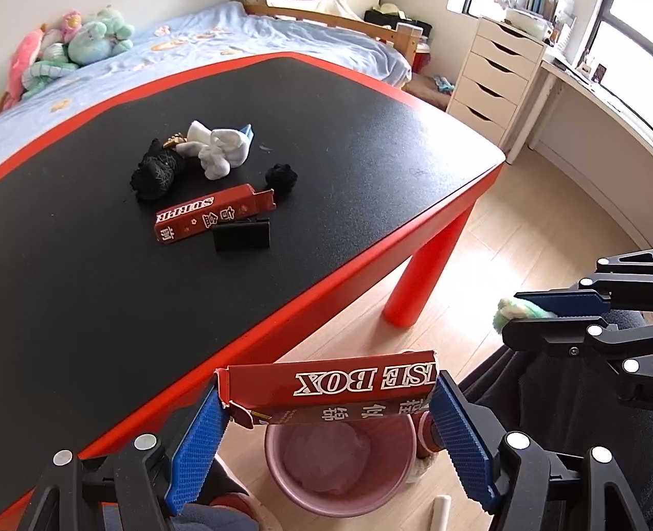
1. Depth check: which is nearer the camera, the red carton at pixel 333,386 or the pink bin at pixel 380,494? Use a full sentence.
Between the red carton at pixel 333,386 and the pink bin at pixel 380,494, the one that comes first in depth is the red carton.
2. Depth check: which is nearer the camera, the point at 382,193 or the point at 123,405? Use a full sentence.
Between the point at 382,193 and the point at 123,405, the one that comes first in depth is the point at 123,405.
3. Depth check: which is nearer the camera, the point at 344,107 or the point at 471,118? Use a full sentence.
Between the point at 344,107 and the point at 471,118, the one that comes first in depth is the point at 344,107.
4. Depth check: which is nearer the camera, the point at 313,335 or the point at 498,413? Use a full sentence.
Between the point at 313,335 and the point at 498,413, the one that comes first in depth is the point at 498,413.
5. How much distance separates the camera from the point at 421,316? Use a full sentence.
The point at 421,316 sits 74.8 cm from the camera.
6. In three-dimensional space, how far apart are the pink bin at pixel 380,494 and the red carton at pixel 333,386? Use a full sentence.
The real-world distance between the pink bin at pixel 380,494 and the red carton at pixel 333,386 is approximately 37.0 cm.
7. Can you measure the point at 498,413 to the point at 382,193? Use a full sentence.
In the real scene, the point at 498,413 and the point at 382,193 are separated by 25.4 cm, point to point.
